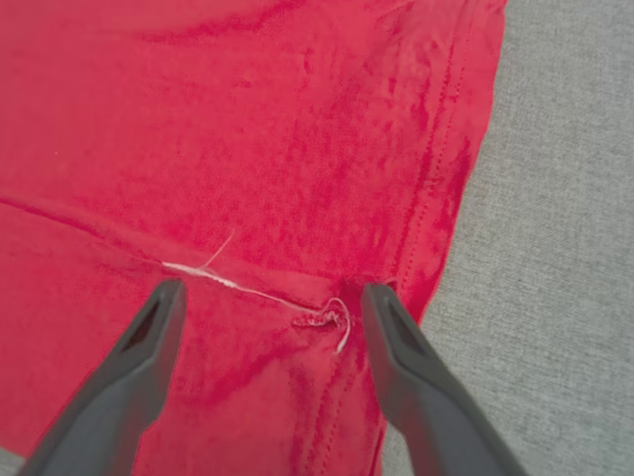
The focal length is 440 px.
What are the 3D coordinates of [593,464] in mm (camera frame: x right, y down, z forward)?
(81, 67, 137)

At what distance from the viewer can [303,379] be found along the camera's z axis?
0.137m

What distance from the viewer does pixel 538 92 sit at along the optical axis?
18.9 cm

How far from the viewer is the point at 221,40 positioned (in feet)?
0.638

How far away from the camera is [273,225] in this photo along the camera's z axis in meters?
0.159

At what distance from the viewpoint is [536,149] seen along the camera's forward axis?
178mm

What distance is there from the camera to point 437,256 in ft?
0.503

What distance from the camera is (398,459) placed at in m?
0.136

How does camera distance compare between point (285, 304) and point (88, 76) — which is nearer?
point (285, 304)

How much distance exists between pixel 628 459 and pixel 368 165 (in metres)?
0.120

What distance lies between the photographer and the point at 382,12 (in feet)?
0.648

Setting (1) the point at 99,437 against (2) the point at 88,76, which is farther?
(2) the point at 88,76

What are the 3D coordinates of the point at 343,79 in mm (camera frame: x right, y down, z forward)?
(10, -64, 184)

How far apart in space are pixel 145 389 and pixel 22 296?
10.5 centimetres

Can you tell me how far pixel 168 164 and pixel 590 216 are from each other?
154 millimetres

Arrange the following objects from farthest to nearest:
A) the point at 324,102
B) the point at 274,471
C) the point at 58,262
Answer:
the point at 324,102
the point at 58,262
the point at 274,471

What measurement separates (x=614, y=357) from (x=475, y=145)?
8.2cm

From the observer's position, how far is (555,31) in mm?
205

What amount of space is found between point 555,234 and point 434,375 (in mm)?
106

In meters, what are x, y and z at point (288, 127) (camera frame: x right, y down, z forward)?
(-0.012, -0.043, 0.176)

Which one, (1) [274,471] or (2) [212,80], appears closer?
(1) [274,471]

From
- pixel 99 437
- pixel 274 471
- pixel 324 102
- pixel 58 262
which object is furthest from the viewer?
pixel 324 102

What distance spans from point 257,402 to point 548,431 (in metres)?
0.088
